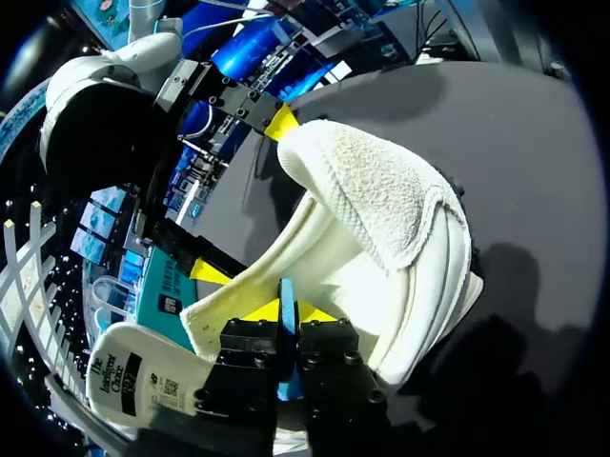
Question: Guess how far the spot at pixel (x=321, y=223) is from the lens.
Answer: Roughly 10.6 cm.

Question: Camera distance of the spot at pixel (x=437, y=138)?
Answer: 14.2 cm from the camera.

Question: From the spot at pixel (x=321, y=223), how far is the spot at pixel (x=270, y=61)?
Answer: About 267.6 cm apart.

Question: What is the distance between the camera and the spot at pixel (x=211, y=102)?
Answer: Its depth is about 9.0 cm.

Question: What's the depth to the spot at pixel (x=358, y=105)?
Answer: I'd say 26.0 cm.

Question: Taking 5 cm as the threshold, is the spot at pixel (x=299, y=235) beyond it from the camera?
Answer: Yep

